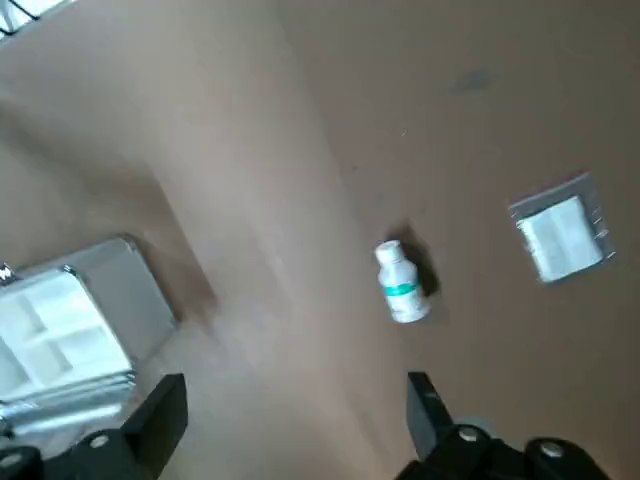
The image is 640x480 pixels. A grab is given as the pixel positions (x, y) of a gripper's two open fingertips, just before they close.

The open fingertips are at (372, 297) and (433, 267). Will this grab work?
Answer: Yes

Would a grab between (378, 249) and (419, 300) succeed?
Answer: No

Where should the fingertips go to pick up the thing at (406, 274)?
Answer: [[375, 284], [425, 268]]

